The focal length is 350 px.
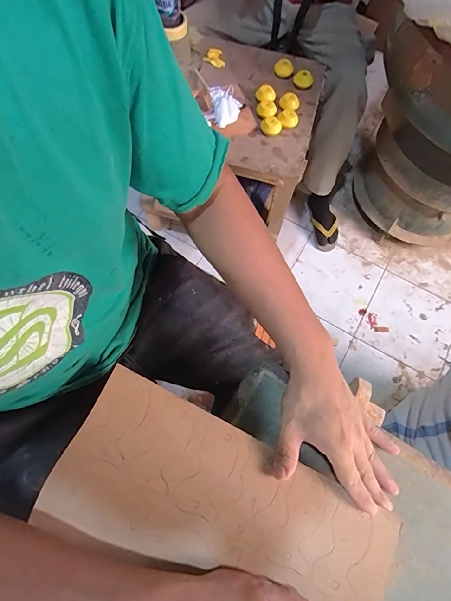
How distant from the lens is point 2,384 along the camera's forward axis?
0.328 meters

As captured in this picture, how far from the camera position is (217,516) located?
374 millimetres

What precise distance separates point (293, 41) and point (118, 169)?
1.160m

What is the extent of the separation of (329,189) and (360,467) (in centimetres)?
104.9

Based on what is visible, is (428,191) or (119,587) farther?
(428,191)

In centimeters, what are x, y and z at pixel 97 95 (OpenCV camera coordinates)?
(-8.9, -14.3, 24.5)

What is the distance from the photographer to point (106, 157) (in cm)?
28.2

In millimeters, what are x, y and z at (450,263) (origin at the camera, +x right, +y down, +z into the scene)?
(841, -139, 1315)

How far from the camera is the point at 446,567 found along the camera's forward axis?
38.6 centimetres

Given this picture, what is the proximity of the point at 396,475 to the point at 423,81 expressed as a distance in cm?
82.1

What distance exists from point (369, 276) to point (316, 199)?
0.359m

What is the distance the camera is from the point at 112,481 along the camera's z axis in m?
0.376

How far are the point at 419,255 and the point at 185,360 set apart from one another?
3.629ft

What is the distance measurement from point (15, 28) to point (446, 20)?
796mm

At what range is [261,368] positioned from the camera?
1.497 feet

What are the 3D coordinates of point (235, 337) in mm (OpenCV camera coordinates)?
(17, 59, 561)

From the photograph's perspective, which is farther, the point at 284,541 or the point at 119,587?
the point at 284,541

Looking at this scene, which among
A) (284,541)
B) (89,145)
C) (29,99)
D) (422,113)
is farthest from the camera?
(422,113)

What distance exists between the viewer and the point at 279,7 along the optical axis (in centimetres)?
117.2

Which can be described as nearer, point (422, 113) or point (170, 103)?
point (170, 103)

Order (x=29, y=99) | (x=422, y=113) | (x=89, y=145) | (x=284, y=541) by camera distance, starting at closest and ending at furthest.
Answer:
1. (x=29, y=99)
2. (x=89, y=145)
3. (x=284, y=541)
4. (x=422, y=113)

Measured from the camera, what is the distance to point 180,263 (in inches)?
21.22

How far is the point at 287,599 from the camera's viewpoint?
1.094 feet
